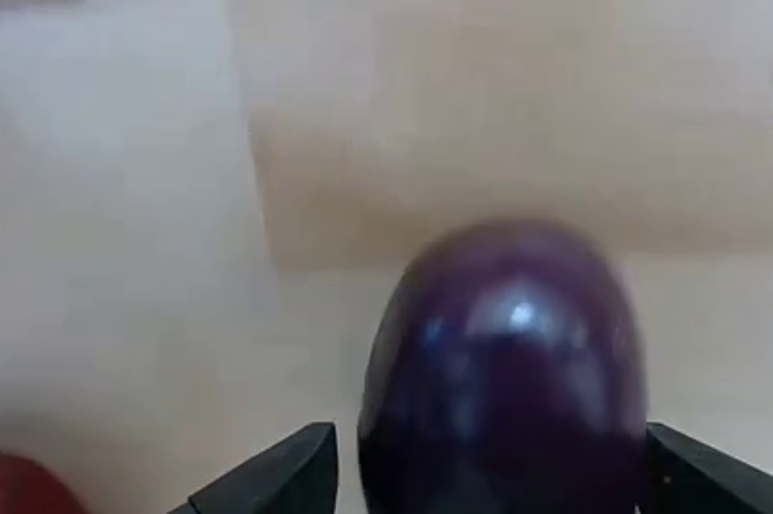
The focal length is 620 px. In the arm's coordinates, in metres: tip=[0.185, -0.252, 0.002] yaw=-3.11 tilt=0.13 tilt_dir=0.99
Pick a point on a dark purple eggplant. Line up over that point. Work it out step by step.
Dark purple eggplant: at (503, 447)
Spot straight below the gripper: (492, 454)
Gap right in the picture ≈ 0.000 m
Gap up in the picture ≈ 0.015 m
Picture right, in the arm's axes = (cos(yaw), sin(yaw)) = (cos(-3.11), sin(-3.11)) = (-1.000, -0.032)
Picture up, in the arm's axes = (-sin(yaw), cos(yaw)) = (0.032, -1.000)
Move = gap right * picture right + gap up * picture up = 0.000 * (-1.000, -0.032) + 0.015 * (0.032, -1.000) = (0.000, -0.015) m
Target = tip + move = (0.185, -0.252) + (0.000, -0.015) = (0.185, -0.267) m
Length of the move = sqrt(0.000^2 + (-0.015)^2) = 0.015 m
Lined up already (within 0.02 m)? 0.015 < 0.02, so yes
